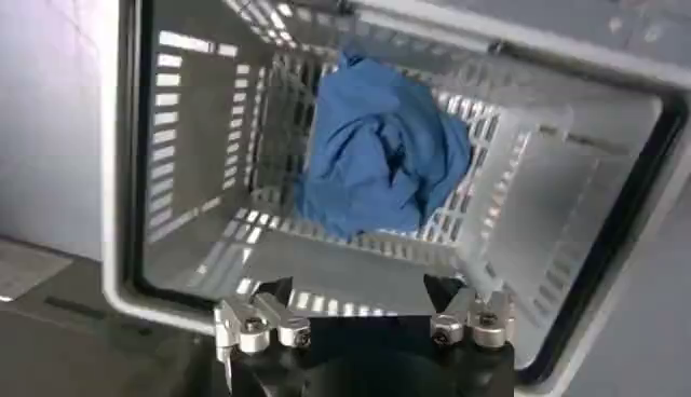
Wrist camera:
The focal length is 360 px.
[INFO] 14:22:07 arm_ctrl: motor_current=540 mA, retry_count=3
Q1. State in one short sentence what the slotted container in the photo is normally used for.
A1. It is normally used for holding or carrying things such as laundry.

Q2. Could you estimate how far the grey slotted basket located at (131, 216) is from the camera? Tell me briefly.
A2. Roughly 0.287 m from the viewpoint.

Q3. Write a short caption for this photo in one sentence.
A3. A gripper hovers over a slotted grey basket with a bunched-up blue cloth inside.

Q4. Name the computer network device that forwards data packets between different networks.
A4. A router

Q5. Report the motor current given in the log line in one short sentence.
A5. The motor current is 540 mA.

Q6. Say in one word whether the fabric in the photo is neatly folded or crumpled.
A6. Crumpled

